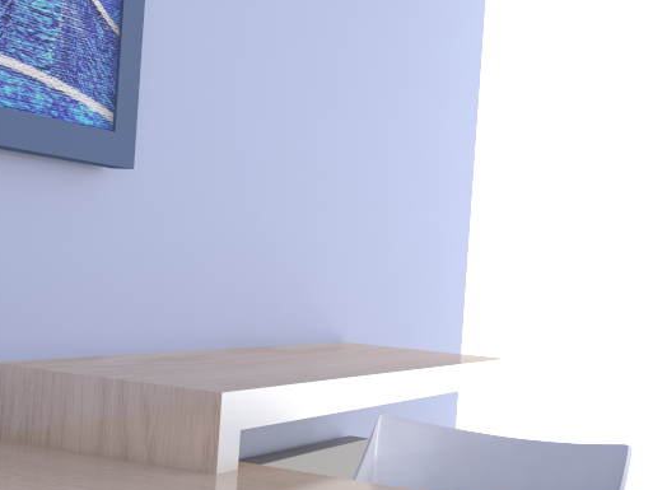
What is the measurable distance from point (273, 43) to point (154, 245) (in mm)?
630

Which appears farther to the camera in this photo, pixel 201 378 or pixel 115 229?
pixel 115 229

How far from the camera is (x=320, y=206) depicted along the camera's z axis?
2.88 m

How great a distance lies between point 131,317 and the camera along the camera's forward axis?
222 centimetres

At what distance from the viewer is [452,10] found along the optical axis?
3589mm

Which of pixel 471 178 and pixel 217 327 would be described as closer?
pixel 217 327

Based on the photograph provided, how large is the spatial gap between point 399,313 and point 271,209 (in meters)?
0.81

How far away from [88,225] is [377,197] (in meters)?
1.23

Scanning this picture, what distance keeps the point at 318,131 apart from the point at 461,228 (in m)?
1.04

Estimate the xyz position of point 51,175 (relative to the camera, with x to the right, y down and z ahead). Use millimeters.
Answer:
(-483, -123, 2005)

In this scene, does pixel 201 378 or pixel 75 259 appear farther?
pixel 75 259

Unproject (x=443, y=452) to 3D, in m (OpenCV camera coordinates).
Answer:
(0.20, 0.36, 1.92)

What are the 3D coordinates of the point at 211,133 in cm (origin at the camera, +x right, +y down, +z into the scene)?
(-25, -24, 244)

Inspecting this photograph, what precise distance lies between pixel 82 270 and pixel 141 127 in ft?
1.05

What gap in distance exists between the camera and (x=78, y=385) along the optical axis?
181cm

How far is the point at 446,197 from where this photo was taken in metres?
3.62

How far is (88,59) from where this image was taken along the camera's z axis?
1.97 meters

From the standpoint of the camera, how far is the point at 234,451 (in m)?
1.72

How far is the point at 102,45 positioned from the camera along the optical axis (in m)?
2.00

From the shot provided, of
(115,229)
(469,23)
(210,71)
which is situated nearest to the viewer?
(115,229)

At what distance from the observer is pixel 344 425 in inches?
121

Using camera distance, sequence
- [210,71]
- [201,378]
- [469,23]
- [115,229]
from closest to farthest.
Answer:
[201,378] < [115,229] < [210,71] < [469,23]

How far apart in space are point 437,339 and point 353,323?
24.2 inches
